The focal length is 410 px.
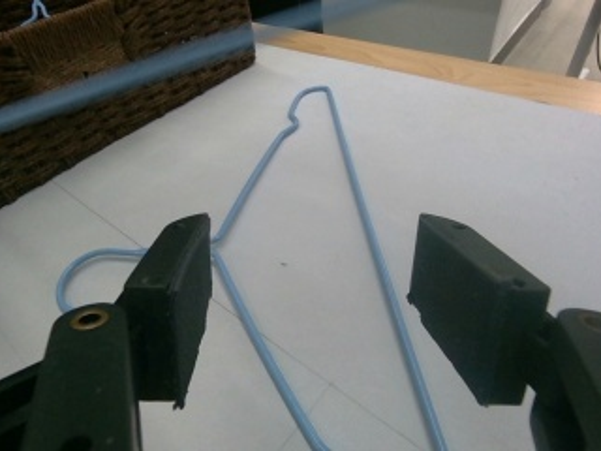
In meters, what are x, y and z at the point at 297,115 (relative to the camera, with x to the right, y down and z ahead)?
(-0.003, -0.099, 0.369)

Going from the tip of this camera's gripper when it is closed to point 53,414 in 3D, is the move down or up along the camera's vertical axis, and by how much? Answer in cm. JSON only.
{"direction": "down", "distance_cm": 1.7}

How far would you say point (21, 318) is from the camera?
23.2 centimetres

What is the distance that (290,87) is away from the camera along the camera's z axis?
1.339 ft

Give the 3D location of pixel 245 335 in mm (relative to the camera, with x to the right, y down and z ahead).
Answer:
(-30, 58, 215)

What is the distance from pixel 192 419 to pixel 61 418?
0.507ft

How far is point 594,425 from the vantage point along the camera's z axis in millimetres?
54

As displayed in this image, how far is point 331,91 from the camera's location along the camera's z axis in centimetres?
39.4

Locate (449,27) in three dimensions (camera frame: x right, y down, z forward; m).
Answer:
(0.562, -0.750, 1.572)

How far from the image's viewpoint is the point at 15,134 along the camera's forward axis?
11.77 inches

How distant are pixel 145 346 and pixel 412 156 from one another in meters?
0.27

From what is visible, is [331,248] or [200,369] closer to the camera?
[200,369]

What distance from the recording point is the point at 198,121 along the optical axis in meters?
0.38

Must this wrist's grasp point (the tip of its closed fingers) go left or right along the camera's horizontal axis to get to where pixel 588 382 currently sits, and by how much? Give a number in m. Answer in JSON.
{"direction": "right", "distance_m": 0.037}

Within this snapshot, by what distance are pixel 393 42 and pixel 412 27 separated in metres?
0.10

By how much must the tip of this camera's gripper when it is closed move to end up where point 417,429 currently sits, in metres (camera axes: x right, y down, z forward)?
(0.048, 0.081, 0.064)

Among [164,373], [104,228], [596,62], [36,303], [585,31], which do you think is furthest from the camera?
[596,62]

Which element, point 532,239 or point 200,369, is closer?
point 200,369

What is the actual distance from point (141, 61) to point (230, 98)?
8.9 centimetres

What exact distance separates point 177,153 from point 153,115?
6.8 cm

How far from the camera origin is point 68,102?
31.8 cm

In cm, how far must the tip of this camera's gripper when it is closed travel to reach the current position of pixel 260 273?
13.6

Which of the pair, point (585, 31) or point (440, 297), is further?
point (585, 31)

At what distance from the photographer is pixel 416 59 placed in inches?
18.61

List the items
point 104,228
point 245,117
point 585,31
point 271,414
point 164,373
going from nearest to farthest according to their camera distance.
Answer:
1. point 164,373
2. point 271,414
3. point 104,228
4. point 245,117
5. point 585,31

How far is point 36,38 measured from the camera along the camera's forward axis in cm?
27.6

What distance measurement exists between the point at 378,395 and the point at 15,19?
0.57 meters
